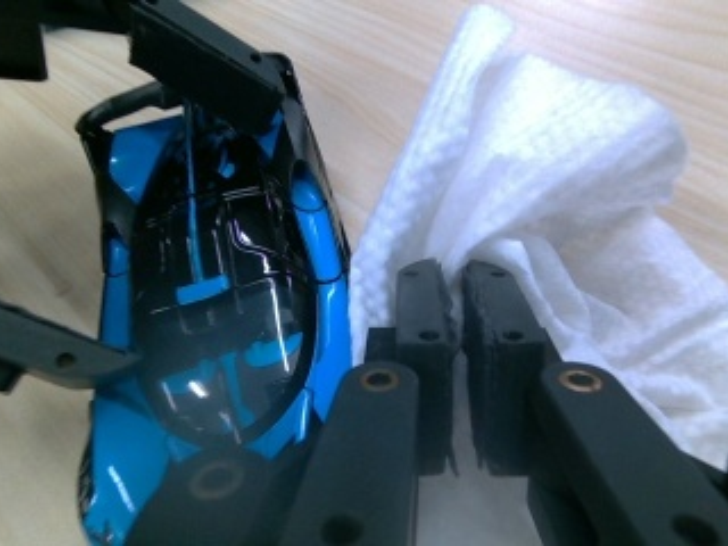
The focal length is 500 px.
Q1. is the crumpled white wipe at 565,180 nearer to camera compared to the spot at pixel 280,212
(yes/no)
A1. Yes.

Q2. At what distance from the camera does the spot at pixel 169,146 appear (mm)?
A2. 153 mm.

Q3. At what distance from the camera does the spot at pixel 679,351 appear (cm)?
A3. 8.6 cm.

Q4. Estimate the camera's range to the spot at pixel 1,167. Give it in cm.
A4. 21.2 cm.

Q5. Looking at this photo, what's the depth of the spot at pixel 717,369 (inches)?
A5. 3.3 in.

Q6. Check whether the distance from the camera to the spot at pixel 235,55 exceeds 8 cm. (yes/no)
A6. Yes.

